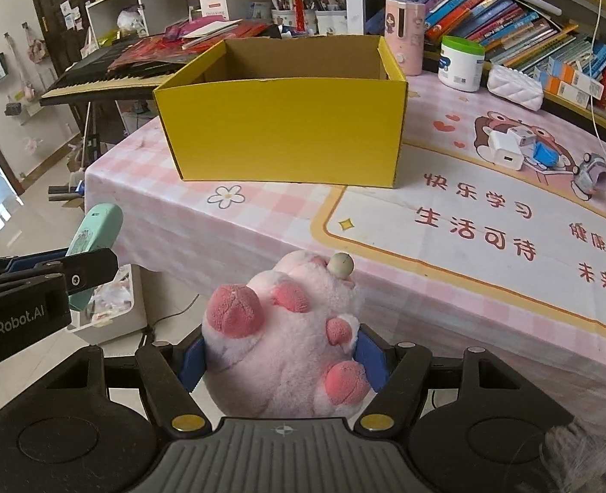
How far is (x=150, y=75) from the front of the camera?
657mm

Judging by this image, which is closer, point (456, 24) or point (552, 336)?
point (552, 336)

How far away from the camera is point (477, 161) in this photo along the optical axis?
0.375 meters

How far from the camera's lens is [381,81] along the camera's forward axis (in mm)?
247

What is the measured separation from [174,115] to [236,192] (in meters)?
0.109

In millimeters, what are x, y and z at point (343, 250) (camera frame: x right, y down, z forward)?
(36, 3, 283)

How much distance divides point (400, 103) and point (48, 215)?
214.5cm

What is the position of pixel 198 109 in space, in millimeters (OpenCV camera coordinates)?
(-102, -137, 287)

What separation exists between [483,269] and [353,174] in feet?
0.532

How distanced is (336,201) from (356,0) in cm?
58.5

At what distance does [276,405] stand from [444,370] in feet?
0.207

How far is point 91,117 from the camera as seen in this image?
122.1 cm

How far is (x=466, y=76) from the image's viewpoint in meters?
0.518

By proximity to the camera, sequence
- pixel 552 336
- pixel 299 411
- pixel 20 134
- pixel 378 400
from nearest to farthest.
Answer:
pixel 378 400, pixel 299 411, pixel 552 336, pixel 20 134

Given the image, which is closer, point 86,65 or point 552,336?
point 552,336

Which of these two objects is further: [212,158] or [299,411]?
[212,158]

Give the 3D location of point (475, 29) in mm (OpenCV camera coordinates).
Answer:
(425, -523, 558)

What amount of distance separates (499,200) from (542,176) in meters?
0.127

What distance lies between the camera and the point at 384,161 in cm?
31.0

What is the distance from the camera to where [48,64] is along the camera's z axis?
1.580 metres

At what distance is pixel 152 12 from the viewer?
0.890 metres

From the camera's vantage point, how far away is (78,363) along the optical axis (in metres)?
0.069

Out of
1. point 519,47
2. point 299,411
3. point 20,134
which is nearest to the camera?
point 299,411
